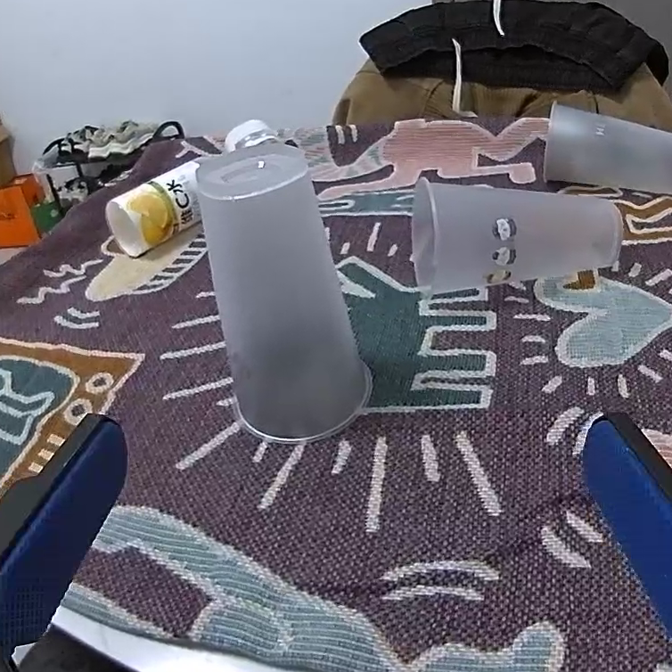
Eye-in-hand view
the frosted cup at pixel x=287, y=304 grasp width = 0.065 meters
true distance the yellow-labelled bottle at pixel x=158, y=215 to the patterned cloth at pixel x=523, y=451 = 0.405 meters
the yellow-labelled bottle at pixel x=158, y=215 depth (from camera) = 0.520 meters
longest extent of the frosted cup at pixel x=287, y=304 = 0.167 meters
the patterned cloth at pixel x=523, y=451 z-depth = 0.271 meters
